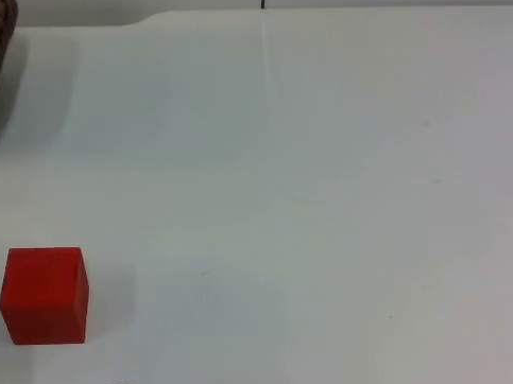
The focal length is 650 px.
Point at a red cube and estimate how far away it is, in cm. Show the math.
Pixel: (44, 293)
Opposite edges: (43, 249), (44, 343)
Span in the image = √((44 − 43)² + (343 − 249)²) = 94 px
Real span ≈ 6.5 cm
Depth = focal length × real span ÷ span in the image = 650 × 6.5 ÷ 94 = 44.9 cm
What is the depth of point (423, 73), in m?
0.627
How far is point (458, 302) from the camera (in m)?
0.454
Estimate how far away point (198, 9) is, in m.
0.720
